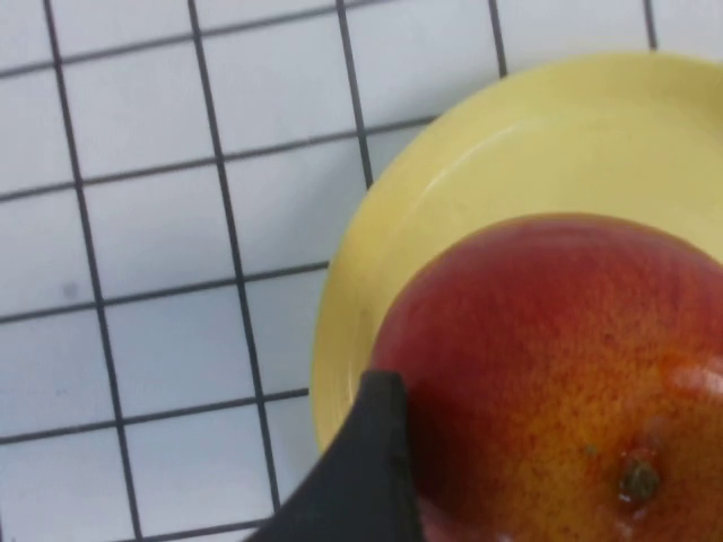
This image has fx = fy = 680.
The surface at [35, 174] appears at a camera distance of 24 cm.
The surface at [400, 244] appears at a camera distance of 23 cm.
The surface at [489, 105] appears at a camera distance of 21 cm.
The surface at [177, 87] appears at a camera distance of 23 cm.
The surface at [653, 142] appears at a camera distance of 22 cm.
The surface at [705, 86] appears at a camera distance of 20 cm.
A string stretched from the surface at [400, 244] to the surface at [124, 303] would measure 10 cm.
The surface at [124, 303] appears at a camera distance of 24 cm.
